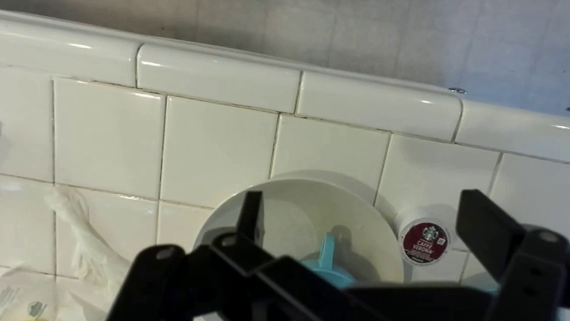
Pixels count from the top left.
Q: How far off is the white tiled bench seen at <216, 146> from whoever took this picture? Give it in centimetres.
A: around 37 centimetres
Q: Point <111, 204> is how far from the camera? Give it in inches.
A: around 15 inches
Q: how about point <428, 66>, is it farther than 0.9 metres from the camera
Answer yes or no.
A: yes
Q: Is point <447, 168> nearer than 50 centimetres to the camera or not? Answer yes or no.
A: yes
